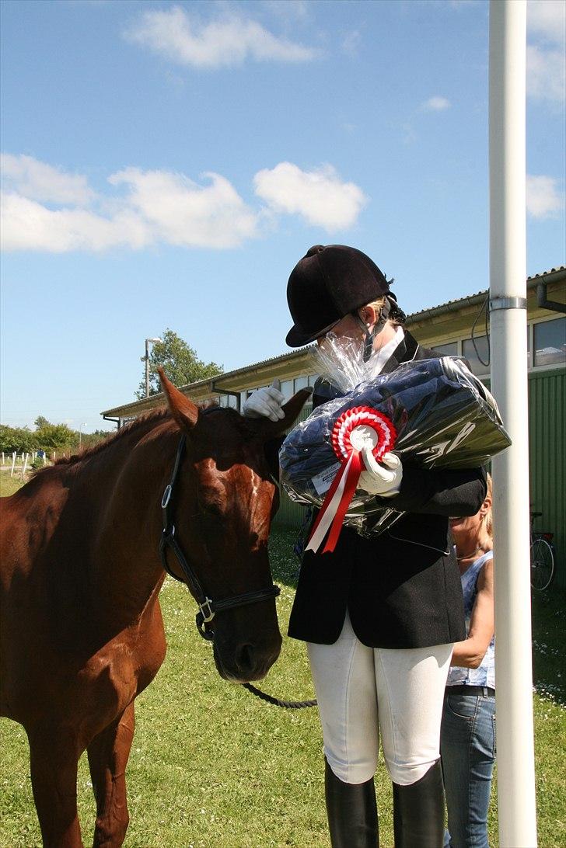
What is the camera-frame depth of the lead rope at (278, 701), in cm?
267.3
